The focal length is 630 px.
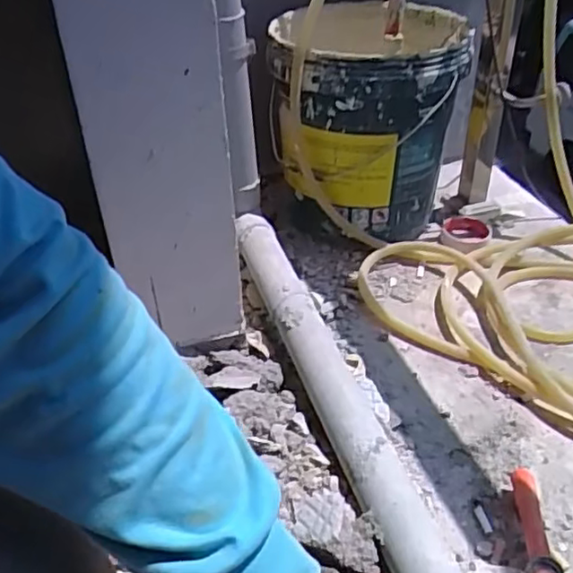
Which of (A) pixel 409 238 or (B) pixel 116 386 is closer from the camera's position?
(B) pixel 116 386

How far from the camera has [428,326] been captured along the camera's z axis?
908mm

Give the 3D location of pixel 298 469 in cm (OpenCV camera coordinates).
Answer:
(1.3, 19.8, 68.1)

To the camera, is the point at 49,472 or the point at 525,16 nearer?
the point at 49,472

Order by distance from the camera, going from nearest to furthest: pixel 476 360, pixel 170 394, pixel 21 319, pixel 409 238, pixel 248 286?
pixel 21 319 → pixel 170 394 → pixel 476 360 → pixel 248 286 → pixel 409 238

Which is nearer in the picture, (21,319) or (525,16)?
(21,319)

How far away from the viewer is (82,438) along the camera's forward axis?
11.35 inches

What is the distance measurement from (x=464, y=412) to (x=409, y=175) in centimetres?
38.4

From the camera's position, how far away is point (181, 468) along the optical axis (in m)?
0.30

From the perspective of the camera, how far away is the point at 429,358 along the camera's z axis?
861mm

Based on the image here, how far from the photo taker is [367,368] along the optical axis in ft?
2.75

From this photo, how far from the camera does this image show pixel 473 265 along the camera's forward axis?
995mm

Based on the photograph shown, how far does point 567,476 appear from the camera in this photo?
28.03 inches

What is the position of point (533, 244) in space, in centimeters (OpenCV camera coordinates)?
(39.5, -6.7, 101.3)

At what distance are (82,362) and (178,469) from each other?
0.229 ft

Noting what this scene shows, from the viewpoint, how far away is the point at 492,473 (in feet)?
2.35

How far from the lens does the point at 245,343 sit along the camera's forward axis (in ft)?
2.79

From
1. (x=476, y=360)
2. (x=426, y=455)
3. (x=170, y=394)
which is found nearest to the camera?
(x=170, y=394)

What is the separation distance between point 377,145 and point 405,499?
52.4cm

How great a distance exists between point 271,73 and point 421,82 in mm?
226

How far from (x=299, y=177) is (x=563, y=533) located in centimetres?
61.9

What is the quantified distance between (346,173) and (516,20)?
1.230 ft

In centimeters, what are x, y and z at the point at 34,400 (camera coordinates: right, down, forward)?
(-11.4, 5.2, 28.3)
